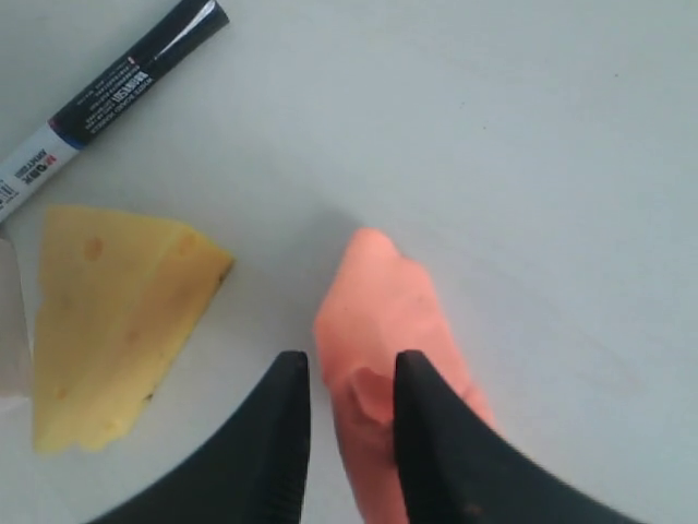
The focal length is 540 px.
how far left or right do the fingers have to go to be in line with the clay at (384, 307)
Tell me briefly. Roughly 0.009 m right for the clay at (384, 307).
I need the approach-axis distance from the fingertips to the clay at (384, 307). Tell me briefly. Around 0.031 m forward.
